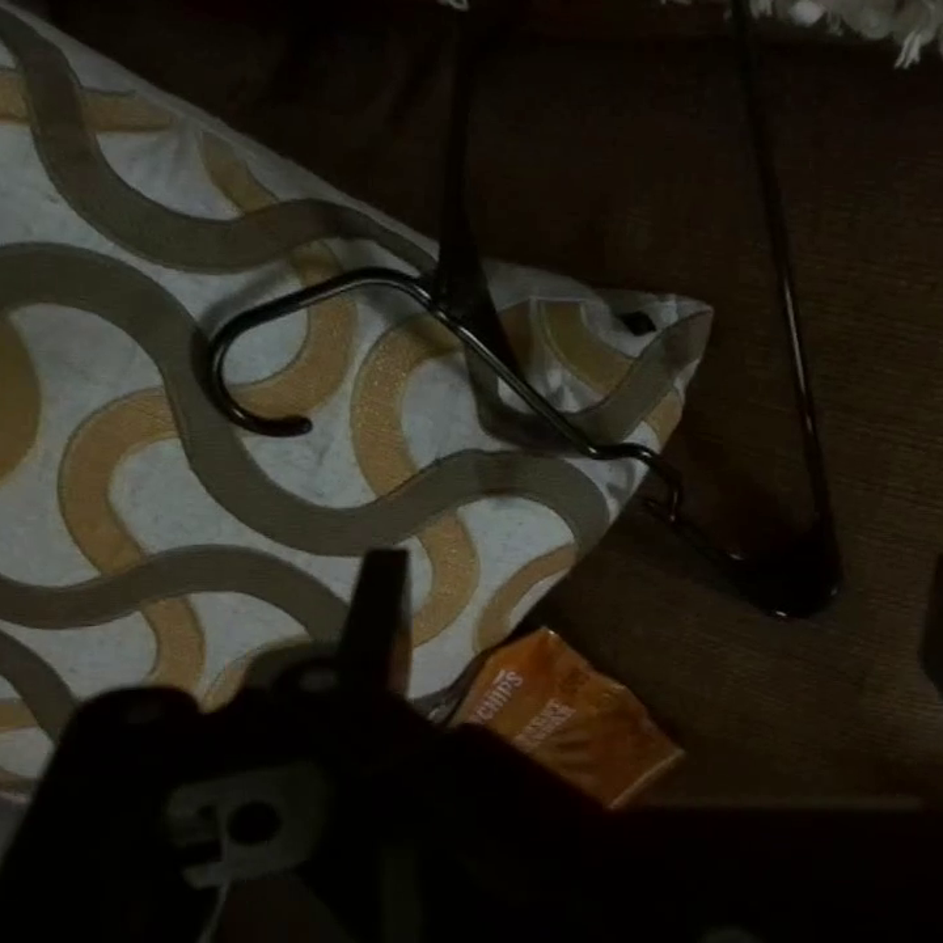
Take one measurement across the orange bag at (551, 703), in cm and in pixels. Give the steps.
Physical size ~ 11.3 cm
Edge pixels: (482, 665), (668, 768)
Size in the image = sqrt((668 - 482)**2 + (768 - 665)**2) = 213 px
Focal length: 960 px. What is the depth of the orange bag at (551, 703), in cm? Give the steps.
Distance from the camera = focal length * physical size / size in the image = 960 * 11.3 / 213 = 50.9 cm
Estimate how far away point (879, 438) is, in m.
0.435
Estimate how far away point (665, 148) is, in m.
0.454
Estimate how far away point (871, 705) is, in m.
0.463
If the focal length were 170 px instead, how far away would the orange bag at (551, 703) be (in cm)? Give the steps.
Distance from the camera = focal length * physical size / size in the image = 170 * 11.3 / 213 = 9.0 cm
